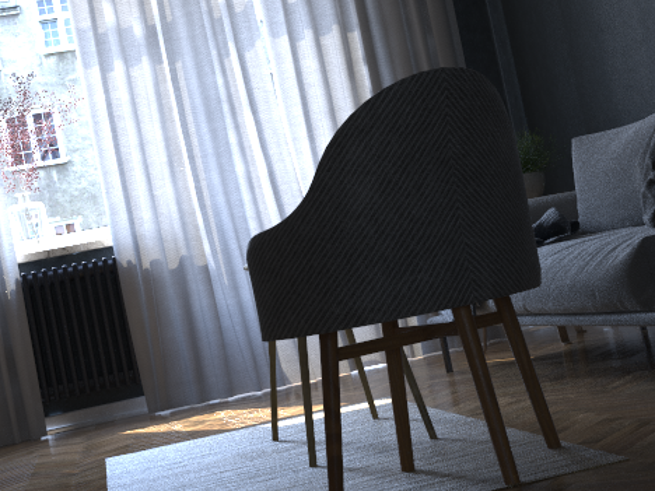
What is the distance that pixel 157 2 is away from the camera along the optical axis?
5733 mm

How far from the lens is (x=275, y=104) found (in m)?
5.84

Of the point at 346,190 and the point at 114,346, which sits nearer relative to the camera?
the point at 346,190

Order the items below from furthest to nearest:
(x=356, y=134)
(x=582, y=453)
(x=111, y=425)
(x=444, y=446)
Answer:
(x=111, y=425) > (x=444, y=446) > (x=582, y=453) > (x=356, y=134)

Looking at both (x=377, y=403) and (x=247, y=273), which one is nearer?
(x=377, y=403)

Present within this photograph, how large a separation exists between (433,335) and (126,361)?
10.9ft

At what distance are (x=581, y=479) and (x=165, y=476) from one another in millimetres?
1476

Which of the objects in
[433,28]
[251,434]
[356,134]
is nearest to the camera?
[356,134]

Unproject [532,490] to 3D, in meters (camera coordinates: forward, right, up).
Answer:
(2.32, 0.38, -0.45)

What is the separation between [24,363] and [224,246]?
1.04m

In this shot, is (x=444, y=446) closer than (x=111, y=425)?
Yes

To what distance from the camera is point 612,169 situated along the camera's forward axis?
4284mm

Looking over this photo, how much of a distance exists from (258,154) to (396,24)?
3.03 ft

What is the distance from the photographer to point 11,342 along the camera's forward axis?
18.1 ft

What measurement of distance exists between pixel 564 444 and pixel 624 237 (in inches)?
32.1

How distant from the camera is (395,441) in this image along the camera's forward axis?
10.7 ft

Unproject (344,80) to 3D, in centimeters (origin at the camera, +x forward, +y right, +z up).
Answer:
(593, 8, 79)

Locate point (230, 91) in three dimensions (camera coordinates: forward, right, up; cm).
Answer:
(575, -45, 72)

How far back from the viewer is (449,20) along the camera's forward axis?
19.8 feet

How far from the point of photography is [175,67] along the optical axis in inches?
225

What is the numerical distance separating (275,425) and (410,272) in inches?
59.5

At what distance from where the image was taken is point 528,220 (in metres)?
2.57

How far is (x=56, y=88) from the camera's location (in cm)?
605
